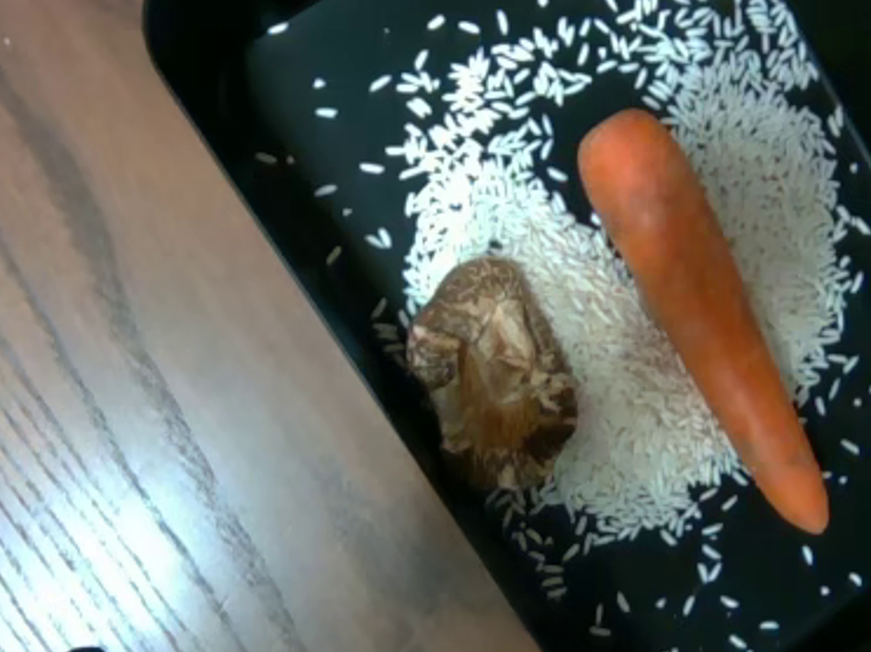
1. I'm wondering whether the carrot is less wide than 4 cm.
yes
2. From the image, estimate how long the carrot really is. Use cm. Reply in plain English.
It's about 13.5 cm long.
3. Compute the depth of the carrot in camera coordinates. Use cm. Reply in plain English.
Maybe 20.8 cm.
